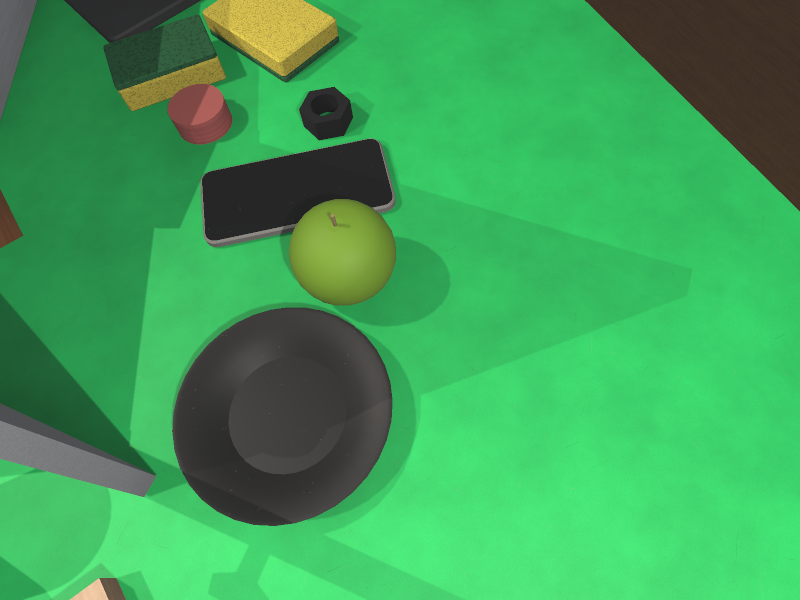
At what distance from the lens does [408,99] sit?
49.4 cm

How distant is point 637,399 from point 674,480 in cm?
5.3

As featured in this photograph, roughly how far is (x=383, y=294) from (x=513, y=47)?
284 millimetres

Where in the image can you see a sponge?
[274, 32]

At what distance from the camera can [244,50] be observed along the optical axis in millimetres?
521

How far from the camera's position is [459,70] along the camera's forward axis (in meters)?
0.506

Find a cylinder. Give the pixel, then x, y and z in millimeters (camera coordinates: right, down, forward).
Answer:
(200, 113), at (-170, -159, 468)

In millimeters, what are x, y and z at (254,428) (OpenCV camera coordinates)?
(-96, 85, 363)

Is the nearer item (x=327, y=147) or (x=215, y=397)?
(x=215, y=397)

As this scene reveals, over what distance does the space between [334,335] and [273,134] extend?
0.694 ft

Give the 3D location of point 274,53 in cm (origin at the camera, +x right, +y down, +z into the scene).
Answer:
(-11.3, -22.2, 49.3)

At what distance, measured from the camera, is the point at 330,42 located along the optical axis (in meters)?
0.525

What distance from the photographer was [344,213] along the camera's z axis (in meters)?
0.359

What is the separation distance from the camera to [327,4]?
0.559m

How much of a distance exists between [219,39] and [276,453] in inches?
16.36

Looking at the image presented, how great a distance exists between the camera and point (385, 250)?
0.363 m

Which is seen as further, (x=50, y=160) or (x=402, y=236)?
(x=50, y=160)

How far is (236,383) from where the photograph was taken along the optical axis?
1.233 ft

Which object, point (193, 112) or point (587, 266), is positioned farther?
point (193, 112)
